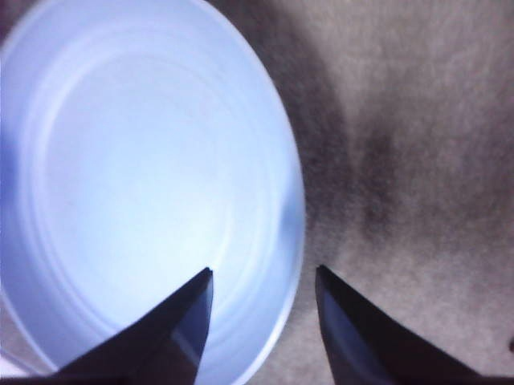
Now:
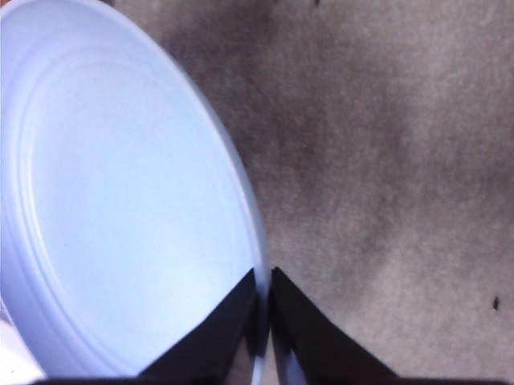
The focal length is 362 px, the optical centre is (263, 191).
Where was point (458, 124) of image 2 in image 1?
[467, 119]
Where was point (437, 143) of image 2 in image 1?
[439, 143]
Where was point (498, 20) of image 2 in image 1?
out of view
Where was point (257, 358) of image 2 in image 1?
on the gripper
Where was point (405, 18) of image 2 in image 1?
out of view
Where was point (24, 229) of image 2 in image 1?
out of view
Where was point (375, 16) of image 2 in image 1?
out of view
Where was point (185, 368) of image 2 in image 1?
on the gripper
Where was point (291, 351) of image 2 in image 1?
on the gripper
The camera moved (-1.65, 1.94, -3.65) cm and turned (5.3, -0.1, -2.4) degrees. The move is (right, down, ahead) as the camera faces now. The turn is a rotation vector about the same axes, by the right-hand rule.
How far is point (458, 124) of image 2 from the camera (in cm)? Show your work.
In image 1: (467, 119)
Lens distortion: small
Corrected for the turn = (467, 119) rotated by (-5.3, 0.1, 2.4) degrees = (467, 162)
Parallax in y = 162 − 124 = 38 px
Pixels from centre = 162 − 191 = -29 px
Depth = (focal length × move down − pixels from centre × move ahead) / parallax = (362 × 1.94 − (-29) × (-3.65)) / 38 = (702.28 − 105.85) / 38 = 596.43 / 38 = 15.7 cm
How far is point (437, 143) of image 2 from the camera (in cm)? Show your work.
In image 1: (439, 143)
Lens distortion: small
Corrected for the turn = (439, 143) rotated by (-5.3, 0.1, 2.4) degrees = (440, 184)
Parallax in y = 184 − 143 = 41 px
Pixels from centre = 184 − 191 = -7 px
Depth = (focal length × move down − pixels from centre × move ahead) / parallax = (362 × 1.94 − (-7) × (-3.65)) / 41 = (702.28 − 25.55) / 41 = 676.73 / 41 = 16.5 cm
